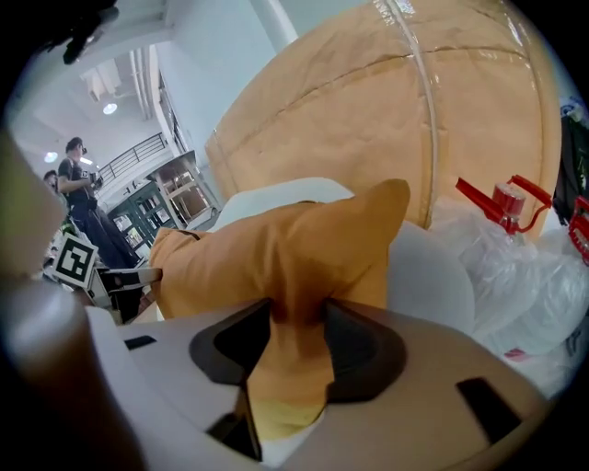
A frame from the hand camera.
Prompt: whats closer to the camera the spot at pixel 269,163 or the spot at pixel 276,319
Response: the spot at pixel 276,319

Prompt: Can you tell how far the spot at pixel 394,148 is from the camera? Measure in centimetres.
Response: 31.0 cm

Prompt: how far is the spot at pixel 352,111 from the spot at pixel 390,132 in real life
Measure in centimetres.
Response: 12.8 cm

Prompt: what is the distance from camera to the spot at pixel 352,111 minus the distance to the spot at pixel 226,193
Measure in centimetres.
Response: -99.4 cm

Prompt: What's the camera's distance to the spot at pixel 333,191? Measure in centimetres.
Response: 26.7 cm

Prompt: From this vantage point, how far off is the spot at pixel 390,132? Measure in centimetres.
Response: 29.1 cm

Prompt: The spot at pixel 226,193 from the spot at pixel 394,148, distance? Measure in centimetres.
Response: 140.7 cm

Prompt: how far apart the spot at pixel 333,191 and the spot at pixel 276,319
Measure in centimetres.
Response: 24.8 cm

